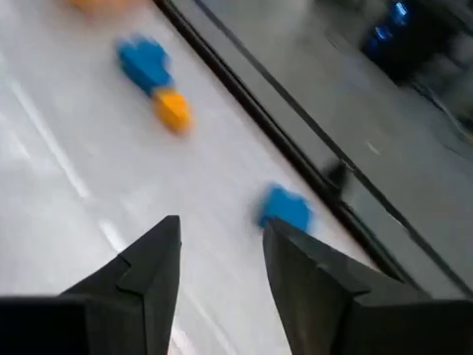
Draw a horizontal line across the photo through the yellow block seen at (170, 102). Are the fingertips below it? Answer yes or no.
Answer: Yes.
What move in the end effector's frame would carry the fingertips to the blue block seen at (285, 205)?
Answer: The gripper should go 106 millimeters to the right, 124 millimeters down and 276 millimeters forward.
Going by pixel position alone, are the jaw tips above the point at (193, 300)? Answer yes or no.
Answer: Yes.
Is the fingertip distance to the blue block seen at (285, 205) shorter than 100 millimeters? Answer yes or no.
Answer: No
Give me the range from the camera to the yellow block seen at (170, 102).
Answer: About 442 millimeters.
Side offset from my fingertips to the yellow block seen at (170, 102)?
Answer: Maybe 43 millimeters to the left.
